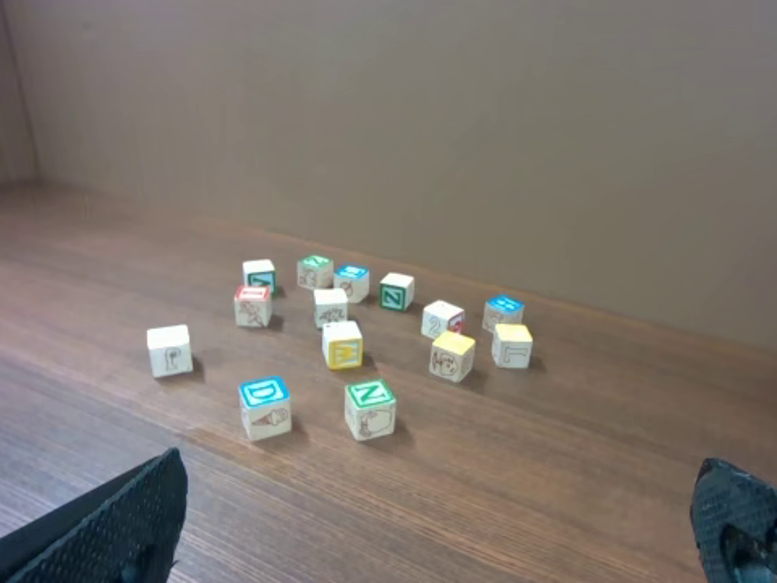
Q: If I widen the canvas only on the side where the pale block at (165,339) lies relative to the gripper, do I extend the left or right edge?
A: left
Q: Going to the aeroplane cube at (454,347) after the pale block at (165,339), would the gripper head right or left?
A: right
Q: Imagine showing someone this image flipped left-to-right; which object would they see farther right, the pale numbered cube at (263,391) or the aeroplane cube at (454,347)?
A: the pale numbered cube
